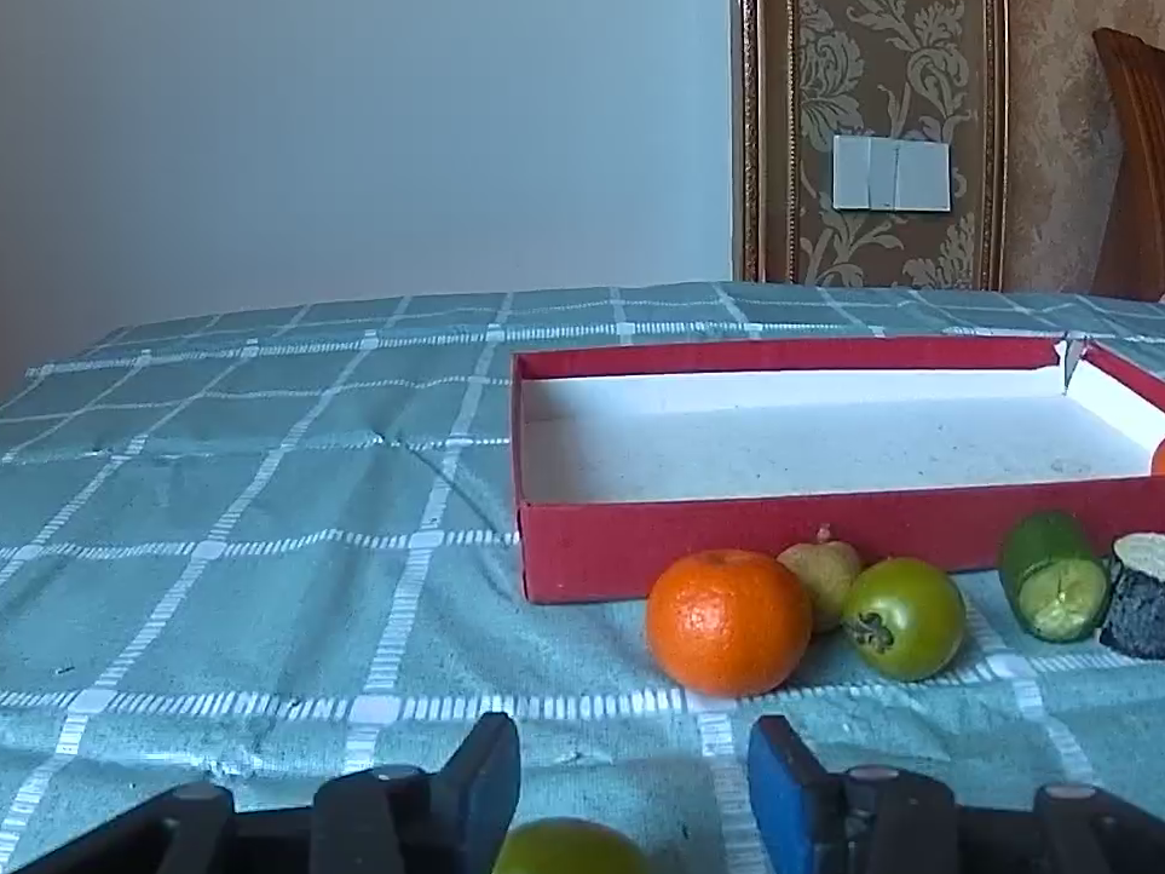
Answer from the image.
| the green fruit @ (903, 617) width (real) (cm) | 3.5 |
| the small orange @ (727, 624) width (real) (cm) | 4.3 |
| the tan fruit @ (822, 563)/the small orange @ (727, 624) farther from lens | tan fruit |
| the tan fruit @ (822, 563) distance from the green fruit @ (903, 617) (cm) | 3.4 |
